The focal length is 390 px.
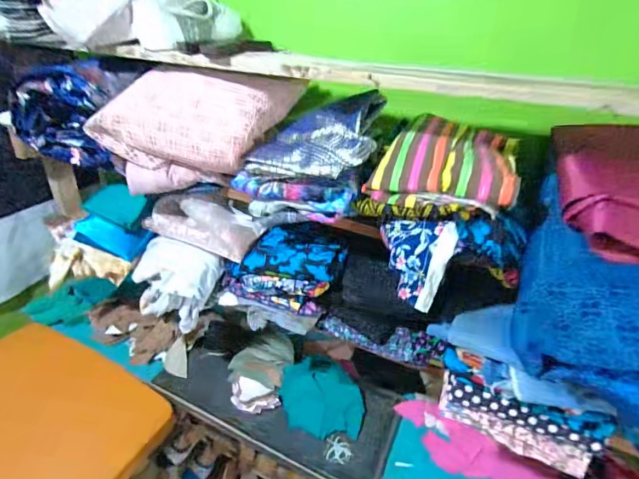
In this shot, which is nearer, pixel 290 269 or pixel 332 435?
pixel 290 269

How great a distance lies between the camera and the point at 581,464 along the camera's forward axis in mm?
569

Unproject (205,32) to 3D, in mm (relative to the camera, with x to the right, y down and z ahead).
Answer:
(-218, -394, 723)

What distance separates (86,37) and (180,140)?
0.958 ft

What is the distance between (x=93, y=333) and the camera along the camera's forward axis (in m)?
1.020

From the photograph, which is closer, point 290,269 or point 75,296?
point 290,269

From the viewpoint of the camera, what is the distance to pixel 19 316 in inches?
47.27

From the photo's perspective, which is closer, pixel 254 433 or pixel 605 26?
pixel 605 26

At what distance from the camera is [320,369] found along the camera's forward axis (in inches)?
36.55

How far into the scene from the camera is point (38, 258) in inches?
47.66

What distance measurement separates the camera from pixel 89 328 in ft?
3.389

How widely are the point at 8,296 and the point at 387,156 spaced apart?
1271 millimetres

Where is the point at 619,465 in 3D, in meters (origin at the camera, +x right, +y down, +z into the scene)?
(0.564, 0.427, 0.785)

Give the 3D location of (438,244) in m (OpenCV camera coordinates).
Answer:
(0.157, 0.007, 0.528)

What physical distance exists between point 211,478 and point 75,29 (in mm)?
1361

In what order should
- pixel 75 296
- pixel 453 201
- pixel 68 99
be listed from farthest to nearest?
pixel 75 296, pixel 68 99, pixel 453 201

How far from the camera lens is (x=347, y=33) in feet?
2.626

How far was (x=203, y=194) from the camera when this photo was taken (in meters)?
0.735

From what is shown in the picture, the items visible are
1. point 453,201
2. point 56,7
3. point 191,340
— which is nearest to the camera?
point 453,201

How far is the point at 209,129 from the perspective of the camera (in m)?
0.617

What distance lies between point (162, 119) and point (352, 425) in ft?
2.361

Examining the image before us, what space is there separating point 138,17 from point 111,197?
0.365 meters

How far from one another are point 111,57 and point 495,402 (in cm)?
91.7
